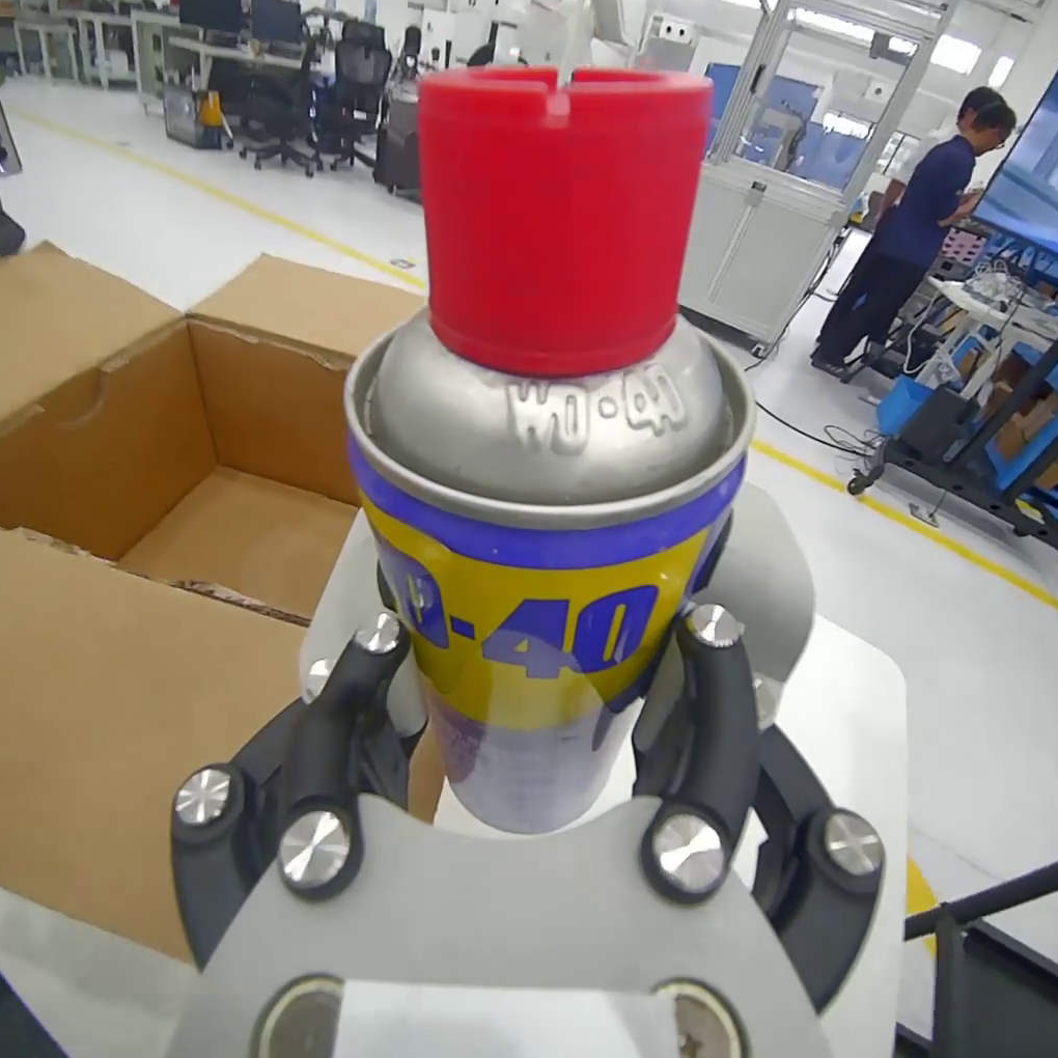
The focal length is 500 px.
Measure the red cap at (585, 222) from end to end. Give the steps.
Real size ≈ 3.2 cm
Edges: (425, 219), (689, 224)
Size in the image = sqrt((689 - 425)^2 + (224 - 219)^2) = 264 px
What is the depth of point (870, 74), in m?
2.699
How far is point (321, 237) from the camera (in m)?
2.864
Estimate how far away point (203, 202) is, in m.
2.813
